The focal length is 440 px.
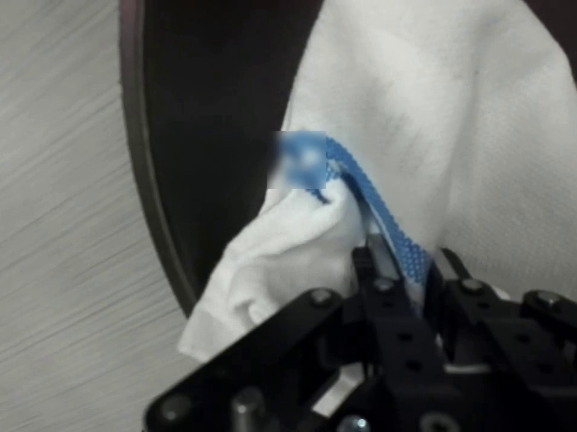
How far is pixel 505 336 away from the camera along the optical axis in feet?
0.315

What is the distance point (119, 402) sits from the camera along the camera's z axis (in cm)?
24.6

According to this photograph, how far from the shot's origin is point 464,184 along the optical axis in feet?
0.501

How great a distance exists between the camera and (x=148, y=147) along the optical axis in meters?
0.128

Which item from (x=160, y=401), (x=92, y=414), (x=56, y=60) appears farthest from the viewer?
(x=92, y=414)

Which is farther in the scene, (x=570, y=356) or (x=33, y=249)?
(x=33, y=249)

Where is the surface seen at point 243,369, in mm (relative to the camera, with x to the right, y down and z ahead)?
(-9, 32, 93)

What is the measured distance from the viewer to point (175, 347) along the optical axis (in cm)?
22.2

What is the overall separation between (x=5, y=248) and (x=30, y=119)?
69 millimetres

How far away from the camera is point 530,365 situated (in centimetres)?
8.7

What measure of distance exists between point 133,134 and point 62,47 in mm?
87

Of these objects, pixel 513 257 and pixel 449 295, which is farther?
pixel 513 257

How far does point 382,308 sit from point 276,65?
3.62 inches

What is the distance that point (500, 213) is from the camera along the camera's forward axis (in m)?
0.150

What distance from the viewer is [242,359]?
96mm

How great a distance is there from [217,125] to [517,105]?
99 mm

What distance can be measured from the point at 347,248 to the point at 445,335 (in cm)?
4.8

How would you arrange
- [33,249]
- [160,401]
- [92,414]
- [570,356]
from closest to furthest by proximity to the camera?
[160,401], [570,356], [33,249], [92,414]

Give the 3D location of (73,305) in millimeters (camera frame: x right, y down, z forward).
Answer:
(-107, 45, 229)

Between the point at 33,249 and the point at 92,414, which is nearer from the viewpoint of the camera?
the point at 33,249

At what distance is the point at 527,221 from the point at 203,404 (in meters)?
0.122

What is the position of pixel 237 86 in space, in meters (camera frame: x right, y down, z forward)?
(-0.017, -0.043, 0.147)

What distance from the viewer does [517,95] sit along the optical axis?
142 millimetres
